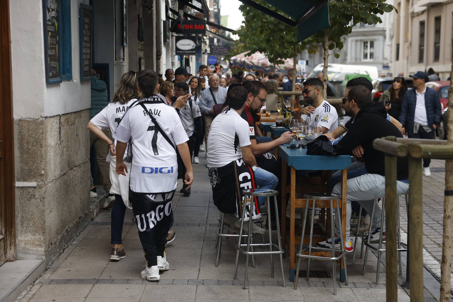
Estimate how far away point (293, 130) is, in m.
5.598
